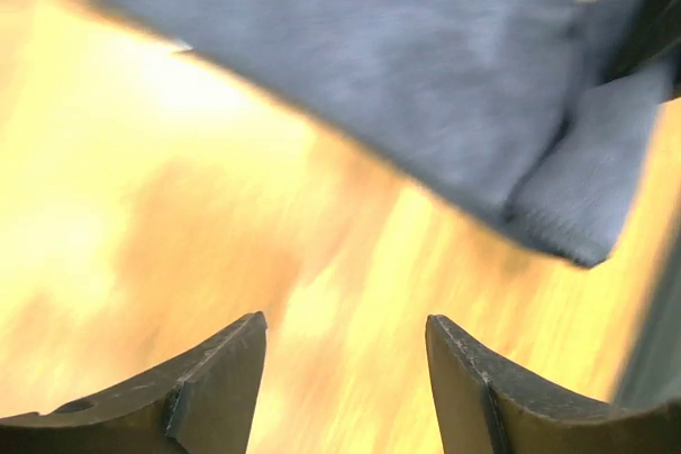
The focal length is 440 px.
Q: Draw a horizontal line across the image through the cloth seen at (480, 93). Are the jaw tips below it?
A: yes
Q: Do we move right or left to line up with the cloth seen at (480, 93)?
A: right
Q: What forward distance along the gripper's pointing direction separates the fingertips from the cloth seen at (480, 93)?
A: 5.7 in
